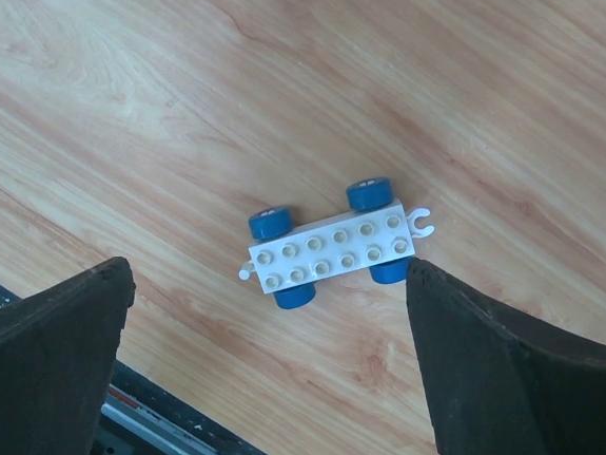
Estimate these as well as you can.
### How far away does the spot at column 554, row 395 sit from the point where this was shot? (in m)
approx. 0.067 metres

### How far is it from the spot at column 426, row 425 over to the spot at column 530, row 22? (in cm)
approx. 27.5 centimetres

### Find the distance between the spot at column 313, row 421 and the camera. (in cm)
approx. 34.1 centimetres

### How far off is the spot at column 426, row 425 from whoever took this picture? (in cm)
approx. 33.6 centimetres

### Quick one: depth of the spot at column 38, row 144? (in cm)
approx. 29.5 centimetres

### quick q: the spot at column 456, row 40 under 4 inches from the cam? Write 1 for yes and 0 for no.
0

